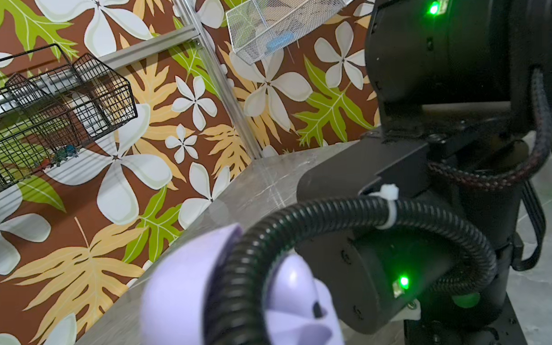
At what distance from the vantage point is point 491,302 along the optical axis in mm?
167

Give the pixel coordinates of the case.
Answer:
(305, 338)

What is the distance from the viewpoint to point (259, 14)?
0.77 metres

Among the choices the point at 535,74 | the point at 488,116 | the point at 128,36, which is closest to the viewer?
the point at 535,74

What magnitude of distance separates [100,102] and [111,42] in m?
0.15

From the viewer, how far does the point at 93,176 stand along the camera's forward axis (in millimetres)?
652

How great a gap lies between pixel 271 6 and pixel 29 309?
2.496 ft

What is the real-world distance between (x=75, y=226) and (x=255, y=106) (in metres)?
0.55

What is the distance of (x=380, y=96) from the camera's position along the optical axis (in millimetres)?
175

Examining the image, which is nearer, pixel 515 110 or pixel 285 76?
pixel 515 110

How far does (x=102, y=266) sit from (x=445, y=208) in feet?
2.30

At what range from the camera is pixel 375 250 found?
0.12 metres

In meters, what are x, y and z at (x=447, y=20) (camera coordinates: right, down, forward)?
(0.073, -0.060, 0.128)

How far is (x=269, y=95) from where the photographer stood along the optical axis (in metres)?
0.89

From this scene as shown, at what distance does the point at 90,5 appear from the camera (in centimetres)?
68.1

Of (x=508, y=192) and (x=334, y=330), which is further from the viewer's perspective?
(x=508, y=192)

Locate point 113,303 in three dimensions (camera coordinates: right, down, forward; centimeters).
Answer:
(-34.5, 26.2, 65.1)

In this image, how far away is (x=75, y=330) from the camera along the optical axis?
0.60m
